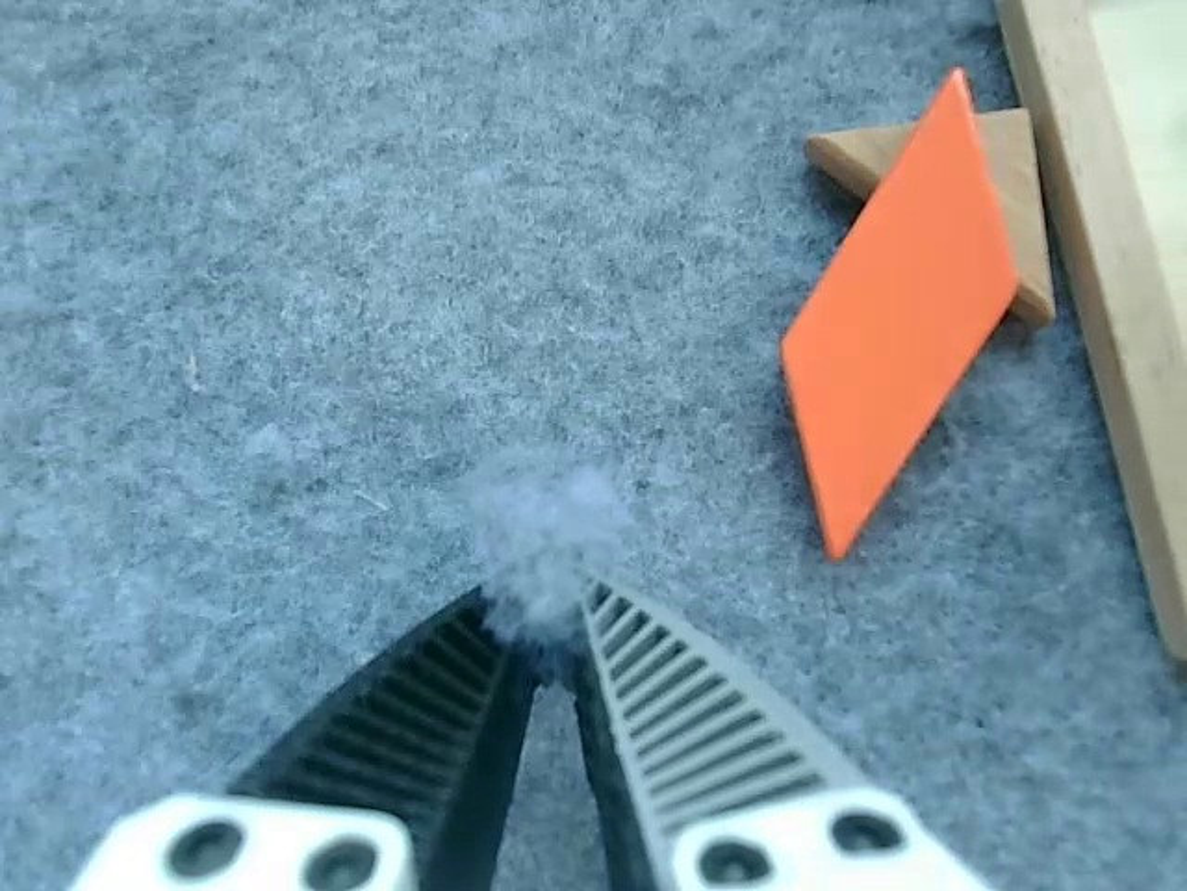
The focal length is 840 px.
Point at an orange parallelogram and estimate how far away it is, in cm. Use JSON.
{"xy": [904, 307], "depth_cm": 11.6}
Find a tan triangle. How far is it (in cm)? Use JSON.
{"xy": [855, 156], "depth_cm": 12.7}
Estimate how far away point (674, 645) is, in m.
0.10
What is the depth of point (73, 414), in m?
0.14
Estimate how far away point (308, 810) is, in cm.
7.7
